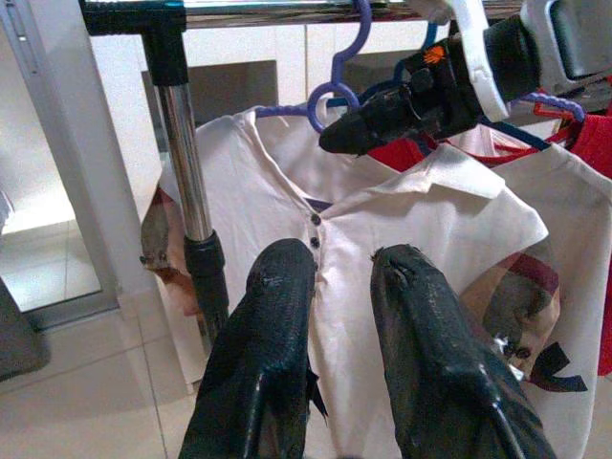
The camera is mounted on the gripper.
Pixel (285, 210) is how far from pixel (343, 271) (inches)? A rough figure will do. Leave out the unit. 3
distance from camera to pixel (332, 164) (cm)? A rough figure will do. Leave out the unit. 36
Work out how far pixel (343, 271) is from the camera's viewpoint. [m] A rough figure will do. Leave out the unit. 0.36
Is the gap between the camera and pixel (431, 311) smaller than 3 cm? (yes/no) no
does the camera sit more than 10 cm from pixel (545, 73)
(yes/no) yes
